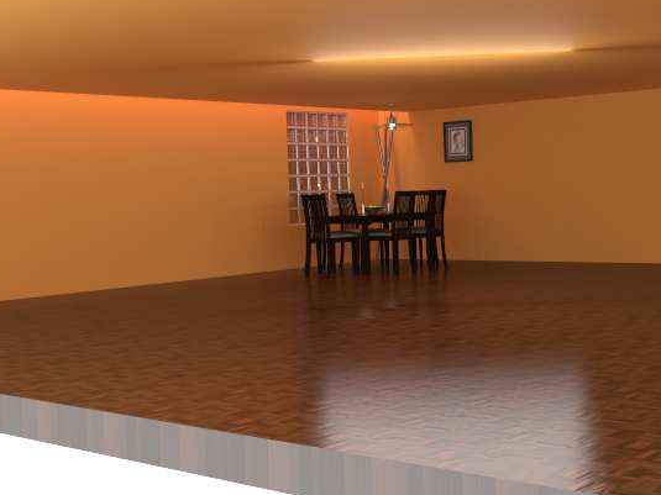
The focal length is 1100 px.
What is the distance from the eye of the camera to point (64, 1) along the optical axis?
4.89m

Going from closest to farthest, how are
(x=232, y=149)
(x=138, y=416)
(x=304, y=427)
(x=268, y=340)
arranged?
(x=304, y=427) < (x=138, y=416) < (x=268, y=340) < (x=232, y=149)

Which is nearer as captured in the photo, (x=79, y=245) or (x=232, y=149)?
(x=79, y=245)

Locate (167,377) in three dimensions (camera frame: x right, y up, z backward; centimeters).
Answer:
(-73, -58, -488)

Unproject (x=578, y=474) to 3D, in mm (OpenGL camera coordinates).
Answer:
(678, -623, -3085)

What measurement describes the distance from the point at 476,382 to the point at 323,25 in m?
2.32

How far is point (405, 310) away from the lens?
24.2 feet

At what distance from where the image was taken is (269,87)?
9184mm

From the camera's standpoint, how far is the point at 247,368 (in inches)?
200

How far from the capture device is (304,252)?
39.4ft

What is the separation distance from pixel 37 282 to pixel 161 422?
5.67 meters

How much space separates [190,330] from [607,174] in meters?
6.11

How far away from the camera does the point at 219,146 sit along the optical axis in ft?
36.0

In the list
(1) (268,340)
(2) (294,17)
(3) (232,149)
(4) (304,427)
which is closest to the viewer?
(4) (304,427)

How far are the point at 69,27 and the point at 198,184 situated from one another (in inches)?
203

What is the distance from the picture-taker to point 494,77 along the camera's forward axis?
30.1 feet

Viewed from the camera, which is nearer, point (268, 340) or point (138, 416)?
point (138, 416)

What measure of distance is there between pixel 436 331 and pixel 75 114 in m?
4.67

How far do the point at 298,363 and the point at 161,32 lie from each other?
6.69ft

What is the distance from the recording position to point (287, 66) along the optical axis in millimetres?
7746

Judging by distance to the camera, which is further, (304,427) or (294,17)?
(294,17)

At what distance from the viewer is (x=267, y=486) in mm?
3607

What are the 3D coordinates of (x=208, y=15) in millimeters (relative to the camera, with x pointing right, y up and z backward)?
(-614, 1167, -5448)
